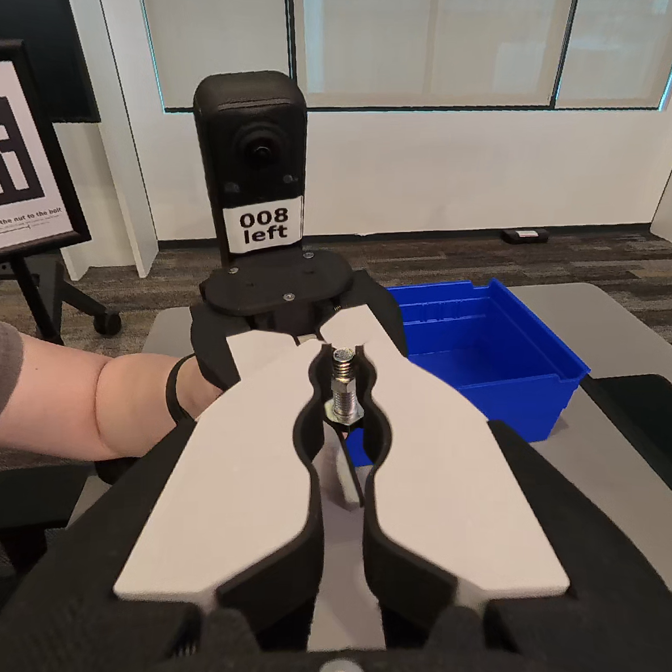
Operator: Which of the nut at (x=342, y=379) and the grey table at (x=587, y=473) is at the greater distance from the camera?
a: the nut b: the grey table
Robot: b
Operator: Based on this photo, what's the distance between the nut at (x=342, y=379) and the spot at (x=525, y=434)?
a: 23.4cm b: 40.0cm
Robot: b
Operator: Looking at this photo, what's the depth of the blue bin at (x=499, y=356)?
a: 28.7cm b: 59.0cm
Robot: b
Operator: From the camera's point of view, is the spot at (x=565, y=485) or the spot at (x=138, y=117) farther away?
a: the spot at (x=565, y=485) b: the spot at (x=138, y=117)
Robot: b
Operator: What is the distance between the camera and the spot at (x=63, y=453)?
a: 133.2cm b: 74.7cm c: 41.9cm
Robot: c
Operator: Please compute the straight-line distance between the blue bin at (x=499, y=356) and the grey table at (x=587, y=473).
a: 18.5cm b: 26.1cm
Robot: a
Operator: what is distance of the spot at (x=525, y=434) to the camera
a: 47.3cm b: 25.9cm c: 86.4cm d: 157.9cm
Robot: a
